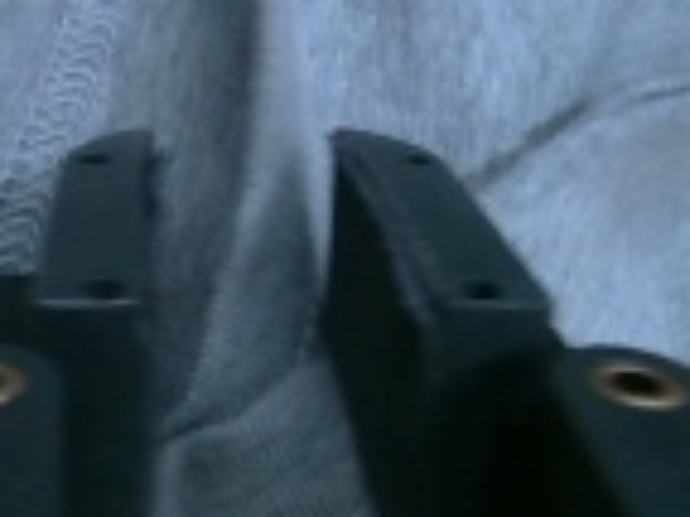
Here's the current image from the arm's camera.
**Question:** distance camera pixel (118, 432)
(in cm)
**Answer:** Roughly 7.6 cm.

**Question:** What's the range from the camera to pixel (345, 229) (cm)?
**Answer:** Roughly 9.9 cm.

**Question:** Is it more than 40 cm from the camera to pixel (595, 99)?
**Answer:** No.

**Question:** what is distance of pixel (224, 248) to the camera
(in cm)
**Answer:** Roughly 10.8 cm.

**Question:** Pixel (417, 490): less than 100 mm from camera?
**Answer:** Yes.

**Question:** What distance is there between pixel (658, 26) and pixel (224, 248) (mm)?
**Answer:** Roughly 116 mm.

